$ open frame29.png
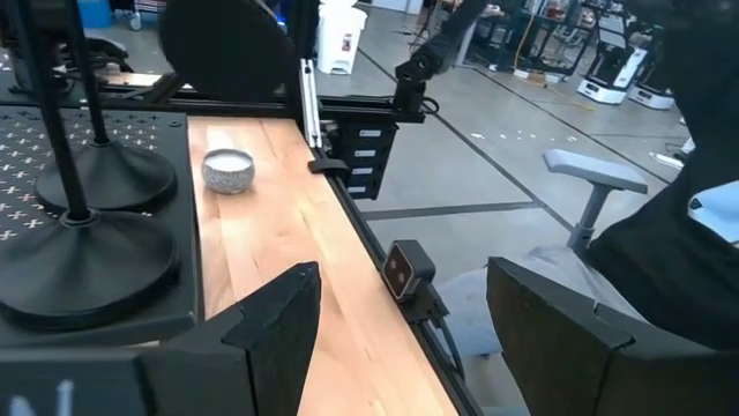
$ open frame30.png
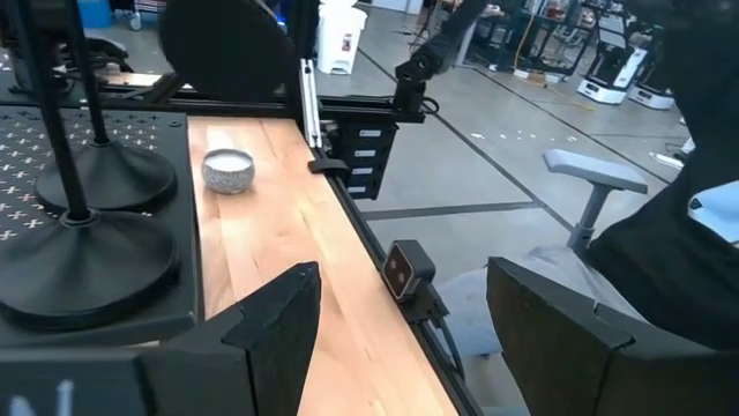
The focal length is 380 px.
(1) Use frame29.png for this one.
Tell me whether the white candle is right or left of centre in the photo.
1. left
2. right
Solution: 1
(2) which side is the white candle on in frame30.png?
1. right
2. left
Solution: 2
